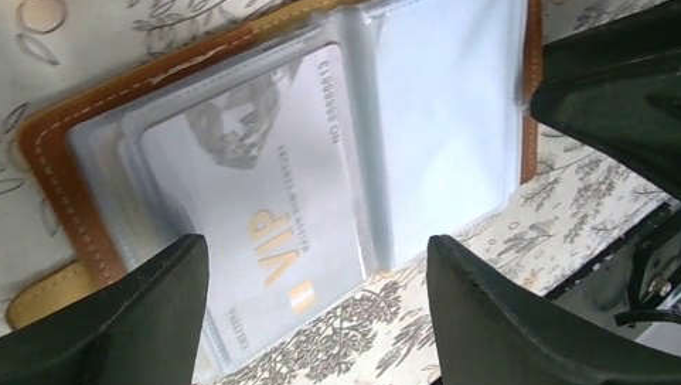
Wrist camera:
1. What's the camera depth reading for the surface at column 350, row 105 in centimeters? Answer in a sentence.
The camera is 16.5 cm from the surface at column 350, row 105.
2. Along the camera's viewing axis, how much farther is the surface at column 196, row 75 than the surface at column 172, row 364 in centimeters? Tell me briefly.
2.5 cm farther.
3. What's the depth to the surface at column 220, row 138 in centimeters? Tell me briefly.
That's 14.6 cm.
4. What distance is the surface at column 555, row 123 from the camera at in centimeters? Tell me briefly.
19.5 cm.
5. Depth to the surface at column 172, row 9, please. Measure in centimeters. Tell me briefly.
Roughly 13.2 cm from the viewpoint.
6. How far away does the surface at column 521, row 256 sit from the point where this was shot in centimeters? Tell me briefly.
28.3 cm.
